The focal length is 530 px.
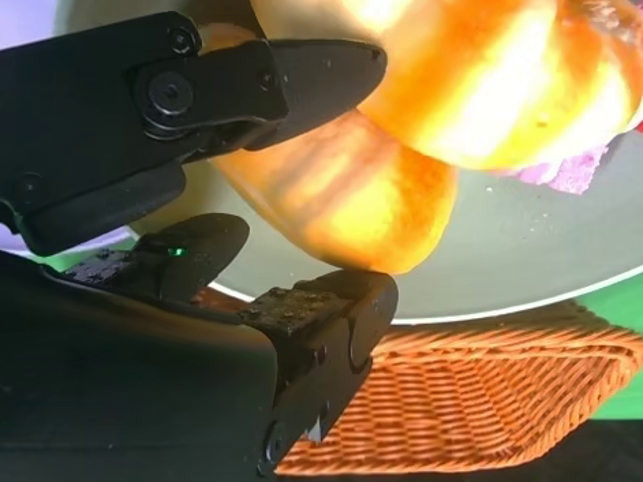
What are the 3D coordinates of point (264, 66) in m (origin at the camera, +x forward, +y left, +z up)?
(0.086, 0.010, 0.029)

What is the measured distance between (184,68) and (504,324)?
21.3 centimetres

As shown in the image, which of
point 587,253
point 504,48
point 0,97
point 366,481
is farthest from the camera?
point 366,481

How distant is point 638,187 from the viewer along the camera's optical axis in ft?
0.692

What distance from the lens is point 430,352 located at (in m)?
0.253

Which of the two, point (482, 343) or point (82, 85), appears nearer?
point (82, 85)

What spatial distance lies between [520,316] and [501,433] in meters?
0.167

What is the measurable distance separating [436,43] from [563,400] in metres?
0.290

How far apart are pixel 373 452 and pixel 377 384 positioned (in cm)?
4.7

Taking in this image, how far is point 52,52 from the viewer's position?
0.230ft

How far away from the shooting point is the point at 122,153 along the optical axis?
7.5 cm

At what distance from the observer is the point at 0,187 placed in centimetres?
6.6

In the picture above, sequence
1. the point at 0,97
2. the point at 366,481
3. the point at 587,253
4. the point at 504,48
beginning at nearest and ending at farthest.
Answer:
the point at 0,97 → the point at 504,48 → the point at 587,253 → the point at 366,481

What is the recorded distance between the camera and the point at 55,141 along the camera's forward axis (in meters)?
0.070

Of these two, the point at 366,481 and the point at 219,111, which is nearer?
the point at 219,111

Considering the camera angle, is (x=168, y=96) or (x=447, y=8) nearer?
(x=168, y=96)

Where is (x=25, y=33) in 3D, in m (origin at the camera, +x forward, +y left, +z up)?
(0.206, 0.122, 0.086)

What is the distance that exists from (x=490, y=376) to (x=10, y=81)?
382mm

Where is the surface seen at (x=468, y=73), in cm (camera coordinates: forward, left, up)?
(10.7, -3.0, 3.4)

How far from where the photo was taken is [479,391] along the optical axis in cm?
40.0

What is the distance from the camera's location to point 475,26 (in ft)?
0.341

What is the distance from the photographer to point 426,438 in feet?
1.278

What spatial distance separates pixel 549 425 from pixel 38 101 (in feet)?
1.205
